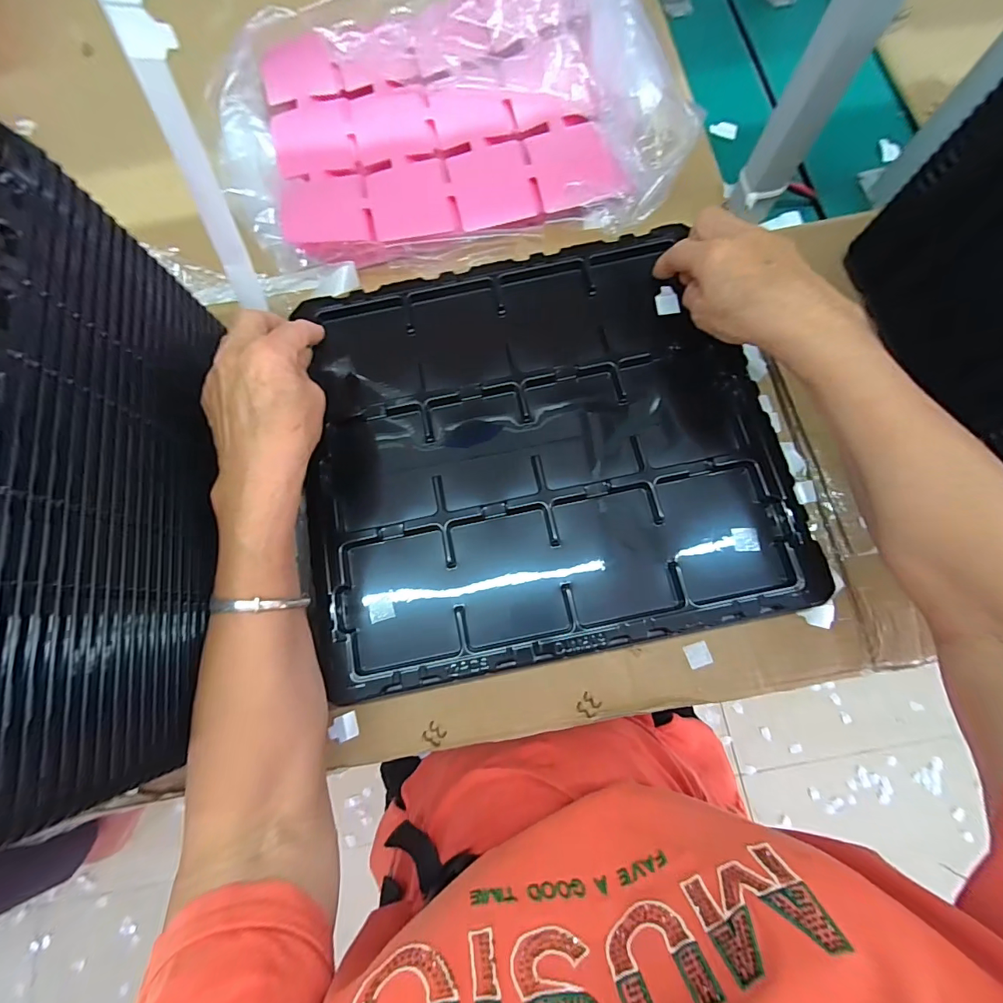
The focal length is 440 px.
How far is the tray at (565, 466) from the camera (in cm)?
36.4
